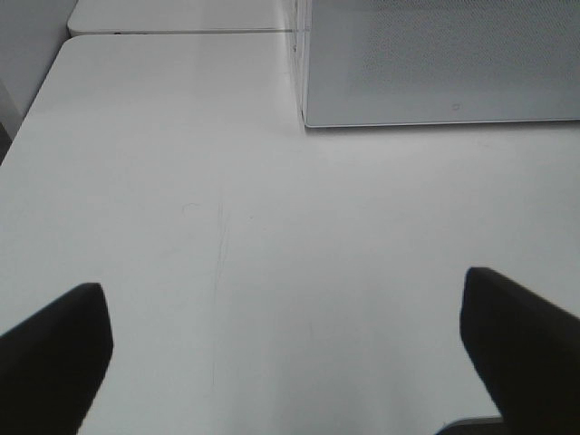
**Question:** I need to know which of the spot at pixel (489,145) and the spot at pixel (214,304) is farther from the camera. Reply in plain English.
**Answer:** In terms of distance to the camera, between the spot at pixel (489,145) and the spot at pixel (214,304) the larger belongs to the spot at pixel (489,145).

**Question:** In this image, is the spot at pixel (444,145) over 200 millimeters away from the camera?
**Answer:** Yes

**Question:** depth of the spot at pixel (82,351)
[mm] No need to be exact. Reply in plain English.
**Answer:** Looking through the camera, the spot at pixel (82,351) is about 106 millimeters away.

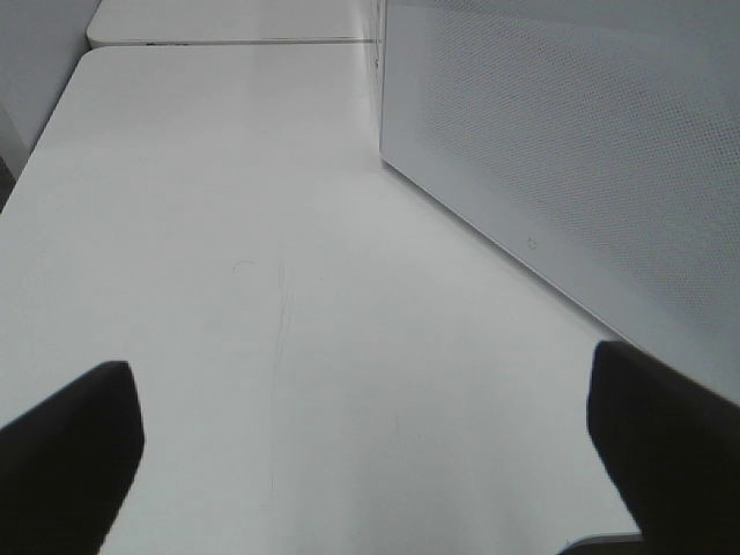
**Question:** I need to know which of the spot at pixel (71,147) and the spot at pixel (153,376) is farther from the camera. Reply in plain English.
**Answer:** In terms of distance to the camera, between the spot at pixel (71,147) and the spot at pixel (153,376) the larger belongs to the spot at pixel (71,147).

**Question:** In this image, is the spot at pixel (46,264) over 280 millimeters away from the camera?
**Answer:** Yes

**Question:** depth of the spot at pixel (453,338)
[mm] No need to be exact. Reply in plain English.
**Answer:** Looking through the camera, the spot at pixel (453,338) is about 421 millimeters away.

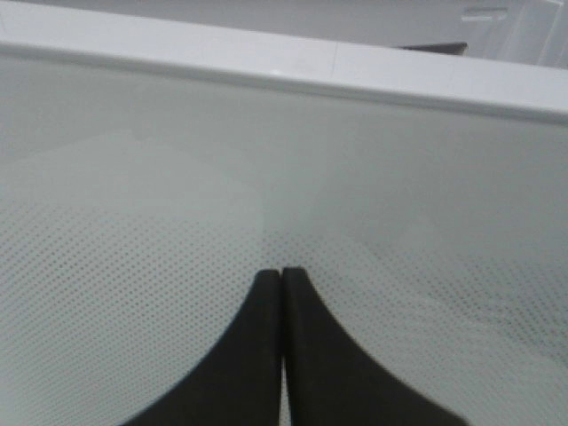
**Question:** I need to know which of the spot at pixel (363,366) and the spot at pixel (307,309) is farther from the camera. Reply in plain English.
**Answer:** In terms of distance to the camera, between the spot at pixel (363,366) and the spot at pixel (307,309) the larger belongs to the spot at pixel (307,309).

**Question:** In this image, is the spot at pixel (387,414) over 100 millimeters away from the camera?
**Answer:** No

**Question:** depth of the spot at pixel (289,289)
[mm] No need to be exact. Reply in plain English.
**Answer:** Looking through the camera, the spot at pixel (289,289) is about 103 millimeters away.

